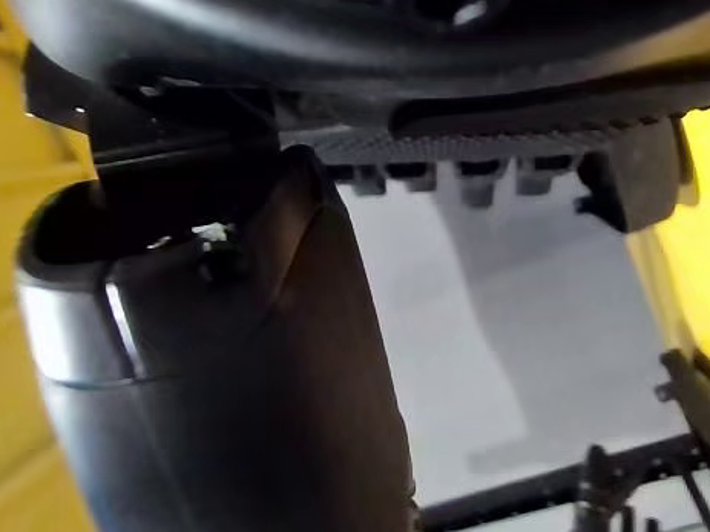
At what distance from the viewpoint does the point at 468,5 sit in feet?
0.152

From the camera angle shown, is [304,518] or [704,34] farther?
[304,518]

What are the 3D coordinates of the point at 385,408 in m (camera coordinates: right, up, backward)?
(0.007, -0.032, -0.106)

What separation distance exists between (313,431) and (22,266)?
51mm

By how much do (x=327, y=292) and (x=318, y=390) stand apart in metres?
0.017

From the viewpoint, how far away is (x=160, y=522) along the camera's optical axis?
0.080 metres

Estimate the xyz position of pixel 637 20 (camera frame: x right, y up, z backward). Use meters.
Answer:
(0.032, 0.028, -0.048)

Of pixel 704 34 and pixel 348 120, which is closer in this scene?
pixel 704 34

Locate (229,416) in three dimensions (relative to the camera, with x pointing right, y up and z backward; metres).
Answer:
(-0.019, -0.023, -0.076)

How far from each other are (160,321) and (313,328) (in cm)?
2.3

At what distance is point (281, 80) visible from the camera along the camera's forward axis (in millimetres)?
56

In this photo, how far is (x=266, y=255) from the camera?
6.7 centimetres

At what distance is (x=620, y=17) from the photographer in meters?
0.048

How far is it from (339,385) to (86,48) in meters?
0.063

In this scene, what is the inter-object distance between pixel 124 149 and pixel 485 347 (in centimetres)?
62.9

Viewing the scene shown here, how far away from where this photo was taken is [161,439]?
0.076 metres

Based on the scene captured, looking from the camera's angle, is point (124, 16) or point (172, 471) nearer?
point (124, 16)

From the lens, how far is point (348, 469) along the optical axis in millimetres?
91

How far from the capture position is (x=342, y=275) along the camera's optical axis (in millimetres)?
85

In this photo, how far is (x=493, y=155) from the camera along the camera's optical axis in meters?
0.078
